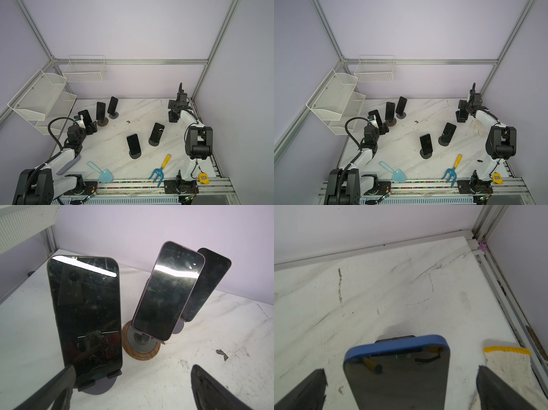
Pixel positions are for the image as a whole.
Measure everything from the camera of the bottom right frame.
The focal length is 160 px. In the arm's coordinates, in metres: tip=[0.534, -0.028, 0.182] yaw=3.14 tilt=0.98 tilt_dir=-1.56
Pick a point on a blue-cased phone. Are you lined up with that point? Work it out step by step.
Blue-cased phone: pixel (396, 383)
Where the gripper would land if it went straight down: (397, 376)
Offset right in the image ≈ -0.001 m
Offset up in the image ≈ -0.004 m
Image right, in the arm's axes = (cos(yaw), sin(yaw)) = (cos(3.14), sin(3.14)) = (-1.000, 0.002)
Image up, in the arm's axes = (-sin(yaw), cos(yaw)) = (-0.002, -1.000)
Move = offset right × image right + offset up × image up = -0.001 × (-1.000, 0.002) + (-0.004) × (-0.002, -1.000) = (0.001, 0.004) m
Goal = tip + move = (0.534, -0.028) + (0.001, 0.004) = (0.535, -0.024) m
Length of the move = √(0.001² + 0.004²) = 0.004 m
Lined up (within 0.02 m)? 0.004 < 0.02, so yes
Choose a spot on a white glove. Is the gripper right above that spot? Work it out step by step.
White glove: pixel (510, 368)
Where the gripper would land if it went straight down: (397, 376)
Offset right in the image ≈ 0.161 m
Offset up in the image ≈ 0.009 m
Image right, in the arm's axes = (cos(yaw), sin(yaw)) = (cos(3.14), sin(3.14)) = (-1.000, 0.002)
Image up, in the arm's axes = (-sin(yaw), cos(yaw)) = (-0.002, -1.000)
Move = offset right × image right + offset up × image up = 0.161 × (-1.000, 0.002) + 0.009 × (-0.002, -1.000) = (-0.161, -0.009) m
Goal = tip + move = (0.534, -0.028) + (-0.161, -0.009) = (0.373, -0.037) m
Length of the move = √((-0.161)² + (-0.009)²) = 0.161 m
Lined up (within 0.02 m)? 0.161 ≥ 0.02, so no
